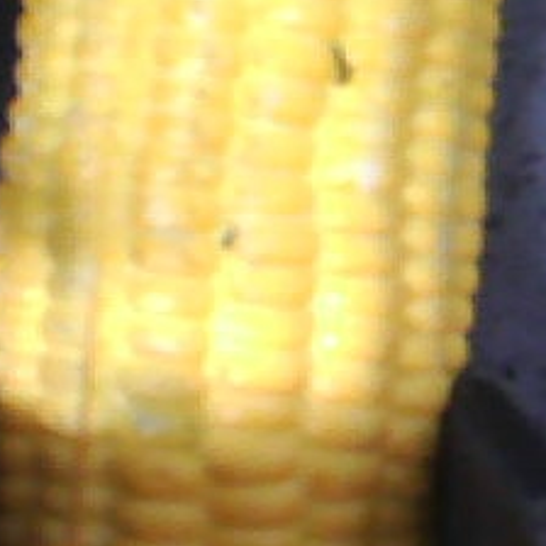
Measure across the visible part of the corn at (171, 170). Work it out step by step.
Physical span ≈ 4.3 cm
Edge pixels: (1, 156), (484, 196)
Span in the image = √((484 − 1)² + (196 − 156)²) = 485 px
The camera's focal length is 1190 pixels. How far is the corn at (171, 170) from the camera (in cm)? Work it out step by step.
Depth = focal length × physical span ÷ span in the image = 1190 × 4.3 ÷ 485 = 10.6 cm
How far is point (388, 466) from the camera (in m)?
0.10
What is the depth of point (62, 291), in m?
0.10
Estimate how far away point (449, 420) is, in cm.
10.4
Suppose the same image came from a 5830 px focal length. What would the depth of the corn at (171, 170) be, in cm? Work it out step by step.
Depth = focal length × physical span ÷ span in the image = 5830 × 4.3 ÷ 485 = 51.7 cm
